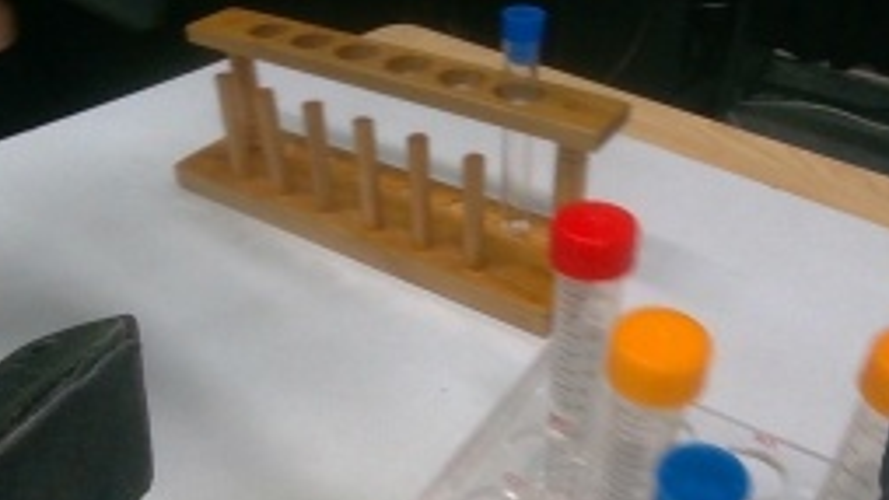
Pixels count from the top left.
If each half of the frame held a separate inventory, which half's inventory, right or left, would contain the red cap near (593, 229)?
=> right
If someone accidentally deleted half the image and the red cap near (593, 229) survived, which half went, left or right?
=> left
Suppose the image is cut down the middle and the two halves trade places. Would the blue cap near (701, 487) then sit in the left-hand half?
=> yes
